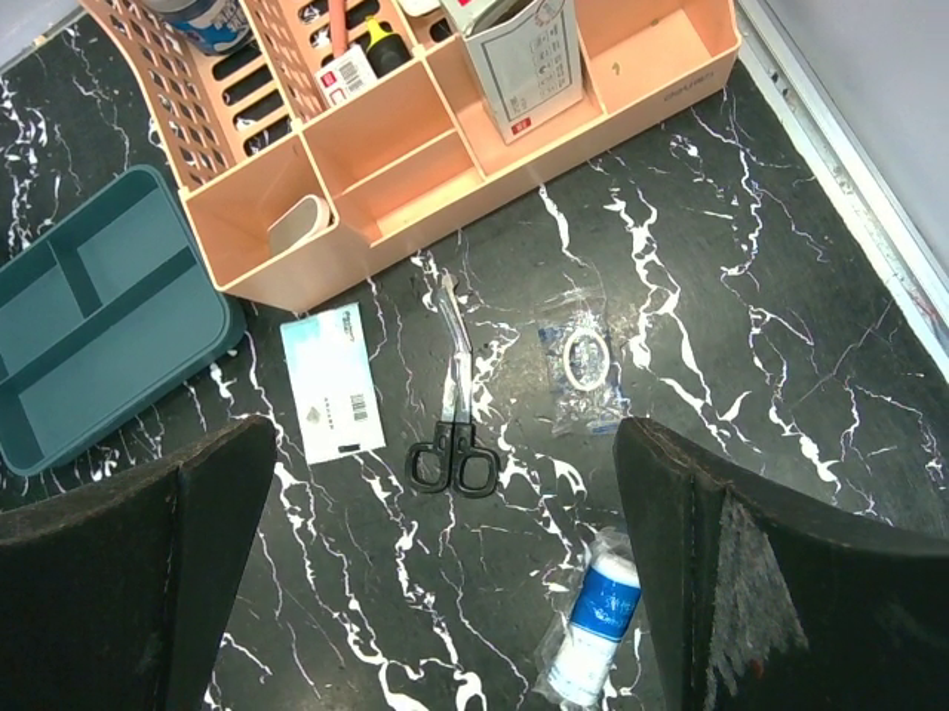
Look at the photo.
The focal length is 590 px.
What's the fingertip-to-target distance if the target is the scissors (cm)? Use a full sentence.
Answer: Measured at the fingertips, my distance to the scissors is 23.7 cm.
